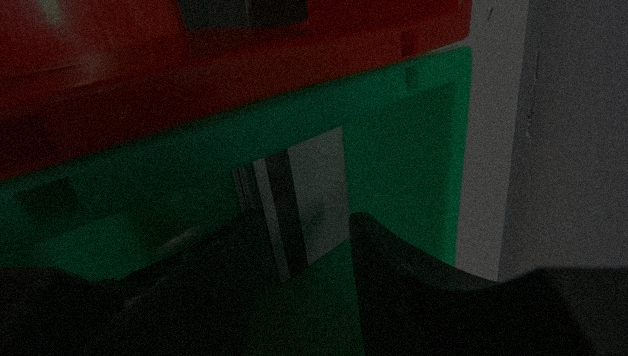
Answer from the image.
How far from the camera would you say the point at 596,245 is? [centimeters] 36.1 centimeters
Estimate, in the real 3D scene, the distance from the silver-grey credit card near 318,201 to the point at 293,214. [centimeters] 1.6 centimeters
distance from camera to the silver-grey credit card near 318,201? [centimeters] 17.1 centimeters
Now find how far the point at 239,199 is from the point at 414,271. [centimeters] 9.9 centimeters
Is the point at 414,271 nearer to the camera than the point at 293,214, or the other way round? the point at 414,271
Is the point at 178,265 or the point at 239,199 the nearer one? the point at 178,265
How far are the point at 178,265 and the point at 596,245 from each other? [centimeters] 46.0 centimeters
